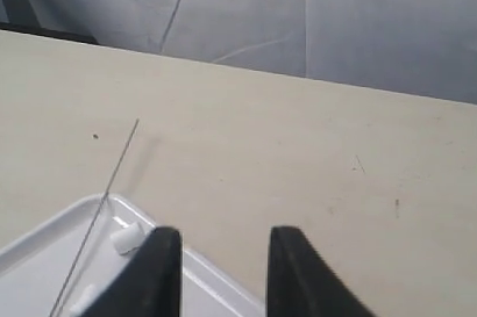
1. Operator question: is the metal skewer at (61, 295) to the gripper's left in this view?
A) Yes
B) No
A
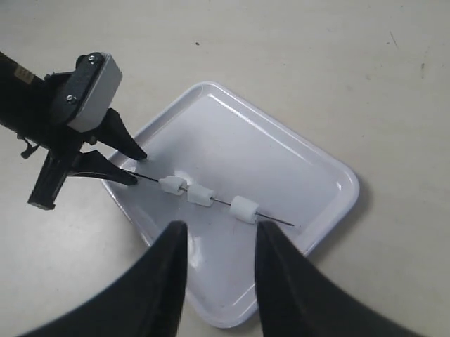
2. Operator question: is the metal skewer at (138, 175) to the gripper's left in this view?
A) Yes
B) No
A
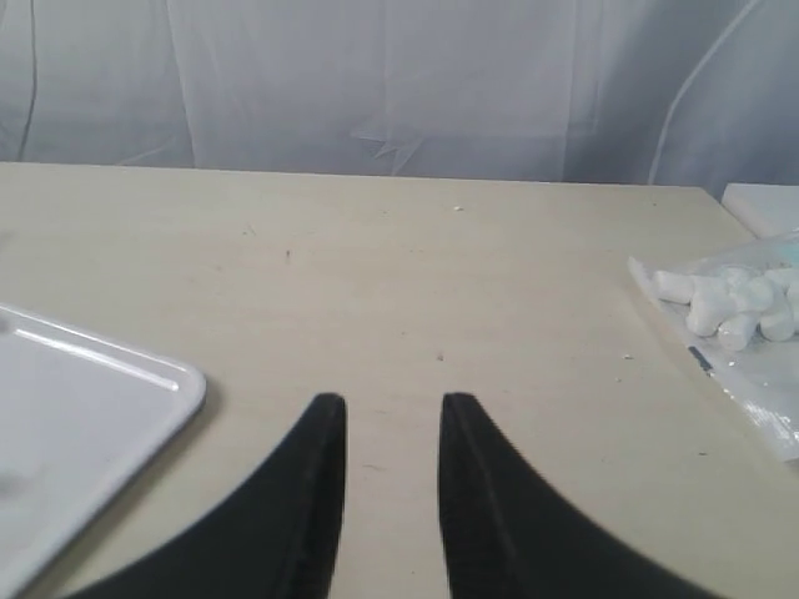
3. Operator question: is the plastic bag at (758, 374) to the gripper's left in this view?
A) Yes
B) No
B
